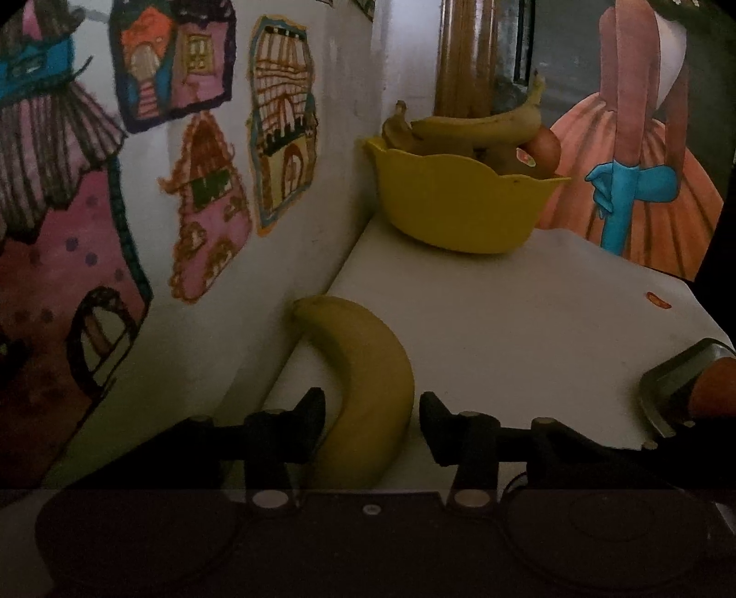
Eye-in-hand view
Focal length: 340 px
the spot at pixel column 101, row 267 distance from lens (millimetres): 61
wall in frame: True
